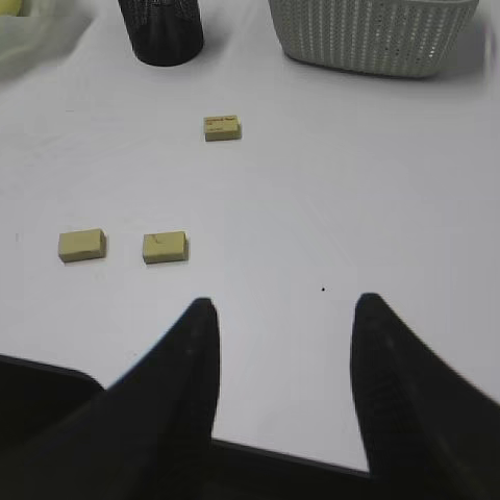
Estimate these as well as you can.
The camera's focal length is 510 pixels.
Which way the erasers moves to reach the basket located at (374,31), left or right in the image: right.
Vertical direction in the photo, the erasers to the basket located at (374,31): up.
